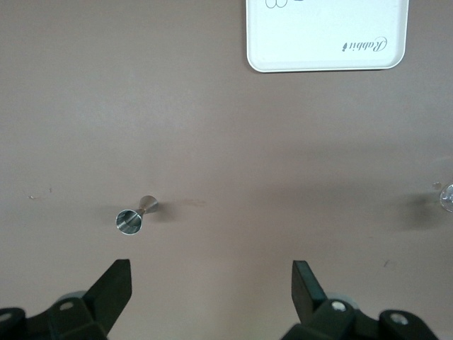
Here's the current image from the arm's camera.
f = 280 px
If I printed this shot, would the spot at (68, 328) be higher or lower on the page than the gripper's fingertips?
lower
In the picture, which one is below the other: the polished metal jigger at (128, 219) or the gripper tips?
the gripper tips
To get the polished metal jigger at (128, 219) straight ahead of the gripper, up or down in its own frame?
down
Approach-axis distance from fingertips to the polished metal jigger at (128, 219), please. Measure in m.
0.34 metres
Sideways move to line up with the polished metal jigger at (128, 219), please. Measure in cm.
18 centimetres to the left
